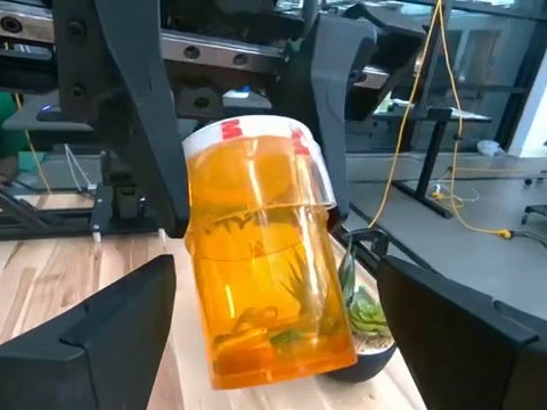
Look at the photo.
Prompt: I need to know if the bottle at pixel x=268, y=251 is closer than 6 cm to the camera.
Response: no

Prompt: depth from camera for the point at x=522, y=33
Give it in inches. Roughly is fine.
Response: roughly 165 in

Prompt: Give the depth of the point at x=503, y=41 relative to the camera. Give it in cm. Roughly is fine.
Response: roughly 418 cm

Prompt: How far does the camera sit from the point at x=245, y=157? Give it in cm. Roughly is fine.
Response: roughly 10 cm

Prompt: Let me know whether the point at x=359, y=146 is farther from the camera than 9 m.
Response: no

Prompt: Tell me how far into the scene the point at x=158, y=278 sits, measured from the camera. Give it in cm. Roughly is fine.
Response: roughly 9 cm

